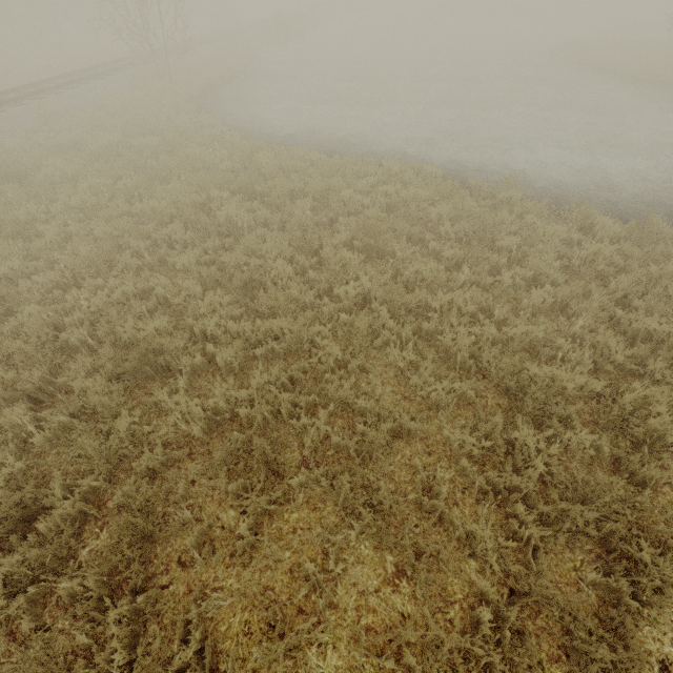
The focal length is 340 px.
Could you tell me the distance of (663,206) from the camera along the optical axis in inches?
322

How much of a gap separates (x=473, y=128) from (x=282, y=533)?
584 inches

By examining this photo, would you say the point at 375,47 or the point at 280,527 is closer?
the point at 280,527

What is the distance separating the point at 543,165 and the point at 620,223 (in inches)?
162

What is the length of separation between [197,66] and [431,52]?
18102 mm

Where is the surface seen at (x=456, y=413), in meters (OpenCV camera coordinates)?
(1.57, 1.01, 4.39)

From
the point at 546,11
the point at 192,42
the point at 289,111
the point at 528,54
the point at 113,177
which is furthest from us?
the point at 546,11

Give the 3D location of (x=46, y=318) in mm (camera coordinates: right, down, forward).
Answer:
(-4500, -286, 5227)

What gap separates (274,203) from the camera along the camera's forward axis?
7941mm

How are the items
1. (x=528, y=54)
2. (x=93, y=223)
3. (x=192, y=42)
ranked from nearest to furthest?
(x=93, y=223) → (x=528, y=54) → (x=192, y=42)

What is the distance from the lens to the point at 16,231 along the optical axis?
7172 mm

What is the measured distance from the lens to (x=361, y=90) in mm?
17406

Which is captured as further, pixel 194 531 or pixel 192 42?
pixel 192 42

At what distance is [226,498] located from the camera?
373 cm

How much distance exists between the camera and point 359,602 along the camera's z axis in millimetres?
3090

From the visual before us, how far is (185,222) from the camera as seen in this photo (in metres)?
7.20

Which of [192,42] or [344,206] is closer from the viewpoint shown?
[344,206]

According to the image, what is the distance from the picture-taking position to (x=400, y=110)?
14711 millimetres

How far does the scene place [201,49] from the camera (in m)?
23.5

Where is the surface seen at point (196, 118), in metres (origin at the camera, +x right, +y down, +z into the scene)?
(-5.47, -8.50, 13.10)

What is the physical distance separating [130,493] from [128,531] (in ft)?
1.17
